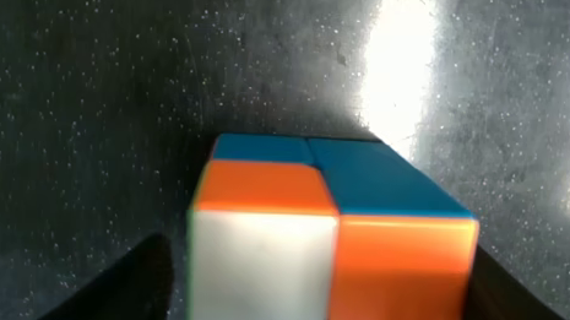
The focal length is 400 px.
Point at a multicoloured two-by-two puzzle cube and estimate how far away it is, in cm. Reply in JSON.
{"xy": [334, 238], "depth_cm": 7.3}
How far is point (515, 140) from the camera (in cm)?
12.4
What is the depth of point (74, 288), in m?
0.13
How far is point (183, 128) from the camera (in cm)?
11.8
